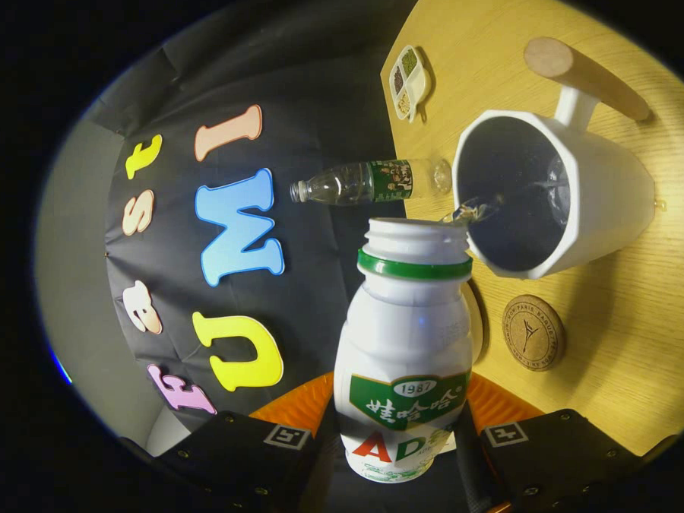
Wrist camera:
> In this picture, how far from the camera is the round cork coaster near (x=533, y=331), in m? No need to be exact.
0.17
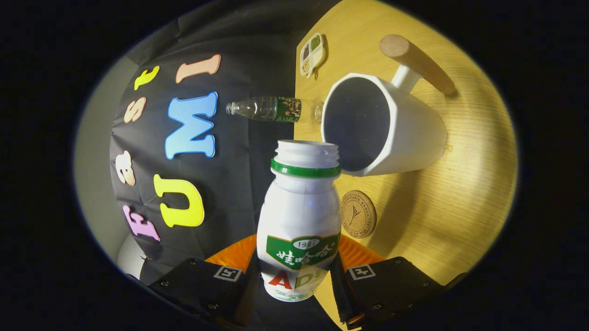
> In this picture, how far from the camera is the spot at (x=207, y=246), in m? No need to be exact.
0.59
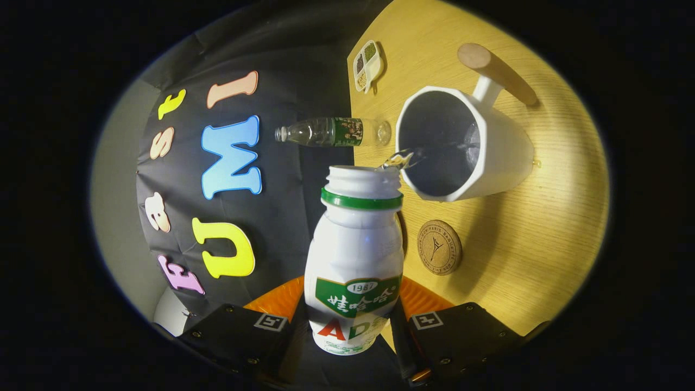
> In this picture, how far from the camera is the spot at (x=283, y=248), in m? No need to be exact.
0.65
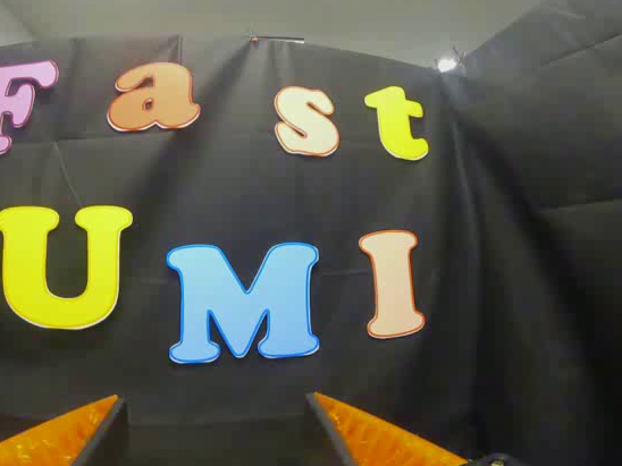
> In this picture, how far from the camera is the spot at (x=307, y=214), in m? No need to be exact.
0.82
